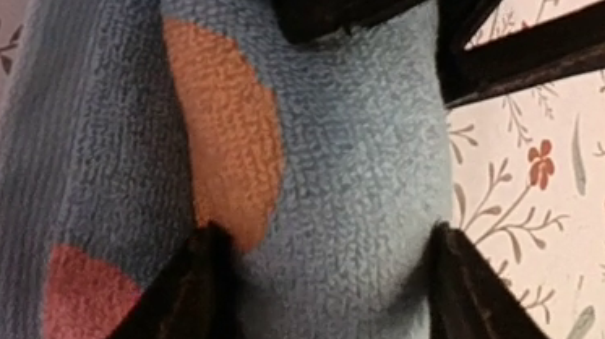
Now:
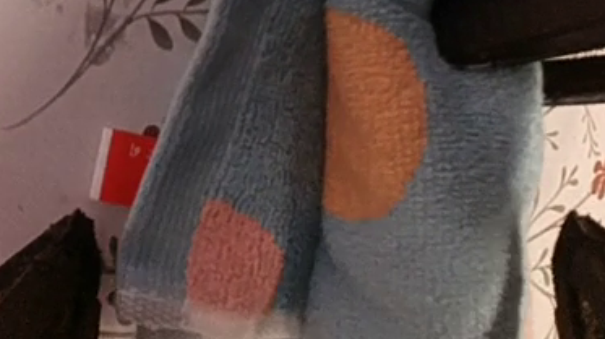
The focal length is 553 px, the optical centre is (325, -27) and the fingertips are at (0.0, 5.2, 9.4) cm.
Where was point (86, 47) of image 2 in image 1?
out of view
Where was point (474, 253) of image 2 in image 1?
[353, 292]
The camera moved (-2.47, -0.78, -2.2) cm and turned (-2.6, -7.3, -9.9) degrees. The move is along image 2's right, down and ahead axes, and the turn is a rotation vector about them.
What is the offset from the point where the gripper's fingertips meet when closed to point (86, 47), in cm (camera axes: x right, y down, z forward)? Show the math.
Match in image 1: out of view, so can't triangulate
Depth by eye: about 10.5 cm
Right of the camera: about -4.9 cm
Down from the camera: about 1.5 cm
Offset = (right, down, depth) - fingertips = (-4.9, 1.5, 10.5) - (0.0, 5.2, 9.4) = (-4.9, -3.7, 1.1) cm
Is that point where the fingertips would close? no
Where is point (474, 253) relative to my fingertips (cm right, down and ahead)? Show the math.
Match in image 1: (353, 292)
Lens distortion: too large to triangulate
Depth by eye: about 8.7 cm
Right of the camera: about 2.6 cm
Down from the camera: about 5.0 cm
Offset = (right, down, depth) - fingertips = (2.6, 5.0, 8.7) - (0.0, 5.2, 9.4) = (2.6, -0.2, -0.7) cm
Is that point where the fingertips would close? maybe
